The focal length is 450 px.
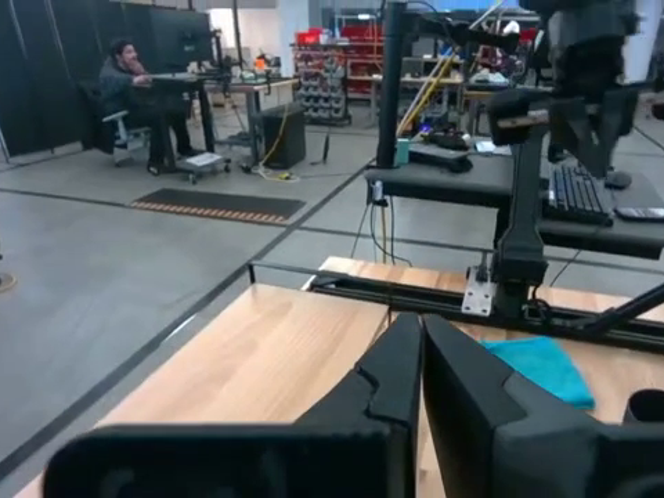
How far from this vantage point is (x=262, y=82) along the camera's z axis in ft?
15.85

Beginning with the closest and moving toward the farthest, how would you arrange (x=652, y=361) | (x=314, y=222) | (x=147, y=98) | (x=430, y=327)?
1. (x=430, y=327)
2. (x=652, y=361)
3. (x=314, y=222)
4. (x=147, y=98)

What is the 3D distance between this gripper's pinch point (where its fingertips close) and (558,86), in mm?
390

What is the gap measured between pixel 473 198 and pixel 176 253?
7.864 ft

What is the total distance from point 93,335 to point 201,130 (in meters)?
3.37

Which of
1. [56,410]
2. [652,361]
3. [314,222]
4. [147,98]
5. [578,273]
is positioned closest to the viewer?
[652,361]

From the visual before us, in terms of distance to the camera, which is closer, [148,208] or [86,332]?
[86,332]

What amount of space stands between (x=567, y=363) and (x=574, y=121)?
41.6cm

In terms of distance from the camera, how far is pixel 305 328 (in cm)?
59.0

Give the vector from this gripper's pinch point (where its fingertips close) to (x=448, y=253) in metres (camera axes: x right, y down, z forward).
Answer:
(0.742, 0.012, 2.748)

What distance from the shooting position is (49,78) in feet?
16.27

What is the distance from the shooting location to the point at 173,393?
1.637 ft

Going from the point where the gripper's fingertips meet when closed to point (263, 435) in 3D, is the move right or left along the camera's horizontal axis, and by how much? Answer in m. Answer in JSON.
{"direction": "left", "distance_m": 0.027}

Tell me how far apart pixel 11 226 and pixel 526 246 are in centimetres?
393.4

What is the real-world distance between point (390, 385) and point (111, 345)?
2477mm

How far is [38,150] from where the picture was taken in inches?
202.04

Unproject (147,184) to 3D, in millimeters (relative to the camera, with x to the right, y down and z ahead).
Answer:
(-1698, -596, 4358)

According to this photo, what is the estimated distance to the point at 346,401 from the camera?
0.211 ft

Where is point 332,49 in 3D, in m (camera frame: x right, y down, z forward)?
(0.021, -2.344, 5.296)

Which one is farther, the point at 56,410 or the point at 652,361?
the point at 56,410

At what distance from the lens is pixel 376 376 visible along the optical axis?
0.07 m

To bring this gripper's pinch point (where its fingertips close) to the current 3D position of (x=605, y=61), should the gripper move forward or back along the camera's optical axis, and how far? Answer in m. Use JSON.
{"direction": "forward", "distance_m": 0.276}

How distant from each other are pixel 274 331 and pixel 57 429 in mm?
1634

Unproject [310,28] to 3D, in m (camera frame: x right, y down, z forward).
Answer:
(-0.242, -2.637, 5.421)

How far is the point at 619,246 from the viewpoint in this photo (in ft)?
3.47

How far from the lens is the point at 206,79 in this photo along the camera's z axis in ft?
14.99

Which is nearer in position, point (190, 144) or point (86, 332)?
point (86, 332)
